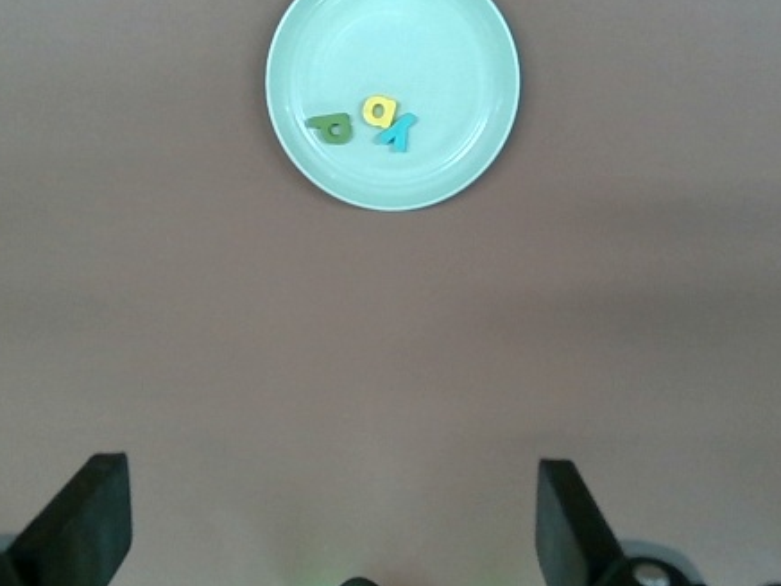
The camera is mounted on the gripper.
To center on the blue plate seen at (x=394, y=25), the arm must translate right.
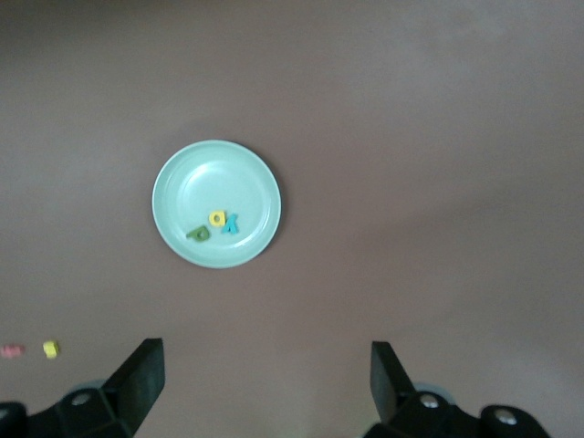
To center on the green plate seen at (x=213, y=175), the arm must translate left.
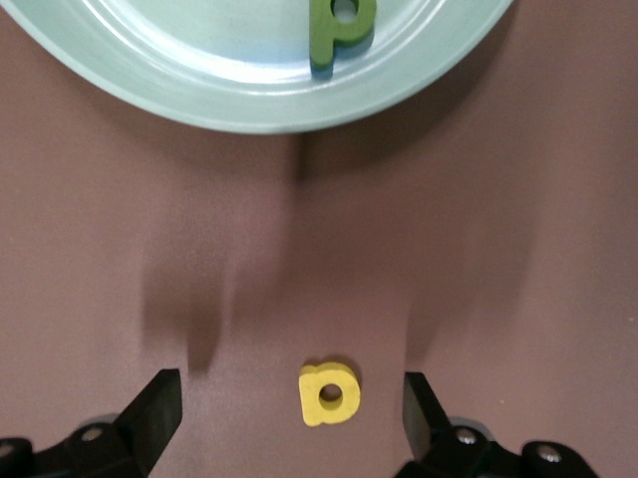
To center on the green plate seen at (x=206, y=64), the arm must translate left.
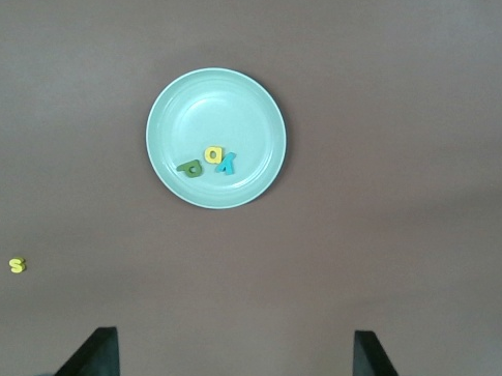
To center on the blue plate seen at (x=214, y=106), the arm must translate left.
